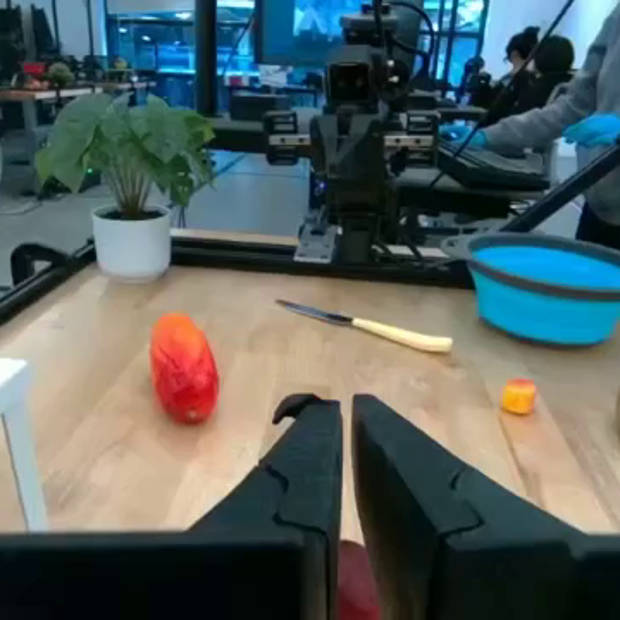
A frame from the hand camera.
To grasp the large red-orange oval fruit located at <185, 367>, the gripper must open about 5.0 centimeters.
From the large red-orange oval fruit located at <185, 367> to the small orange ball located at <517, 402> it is 27.3 centimeters.
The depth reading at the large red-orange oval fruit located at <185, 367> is 42.4 centimeters.
